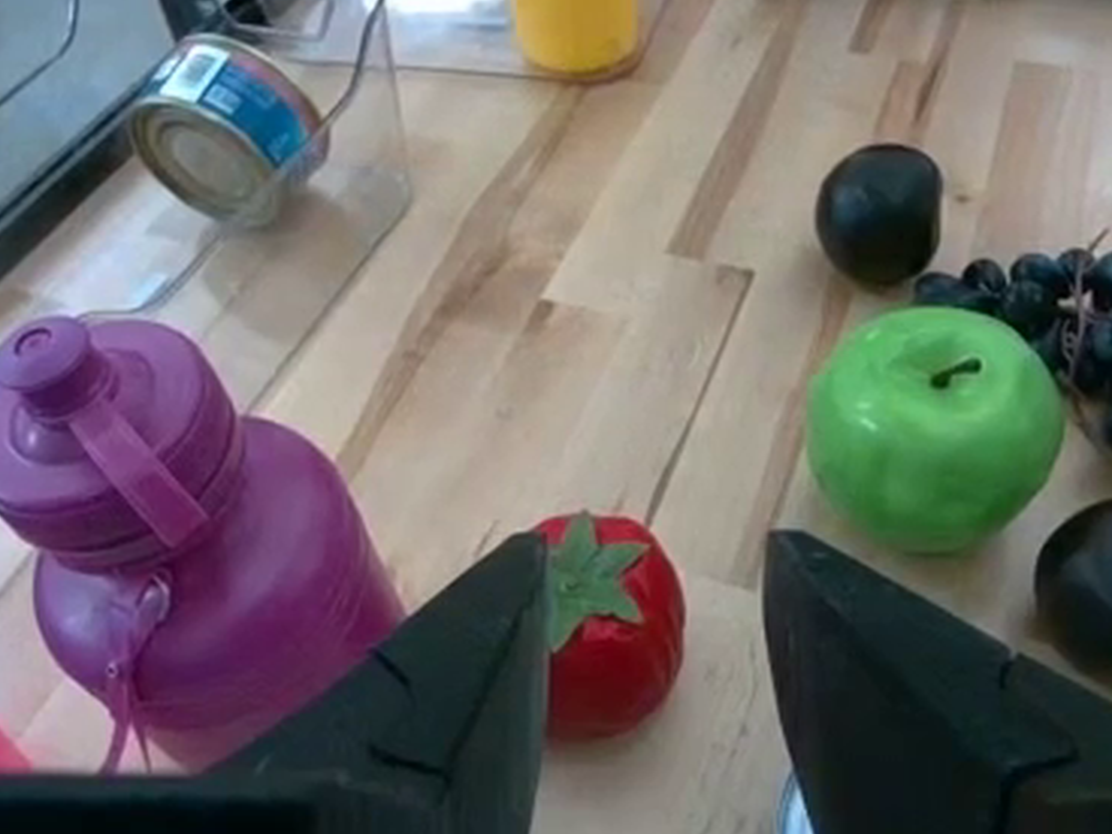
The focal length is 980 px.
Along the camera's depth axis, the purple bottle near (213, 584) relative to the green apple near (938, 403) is closer.
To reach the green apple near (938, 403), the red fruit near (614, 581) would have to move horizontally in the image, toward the right.
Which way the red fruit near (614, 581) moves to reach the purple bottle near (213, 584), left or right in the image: left.
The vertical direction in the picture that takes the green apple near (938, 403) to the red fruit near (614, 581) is down.
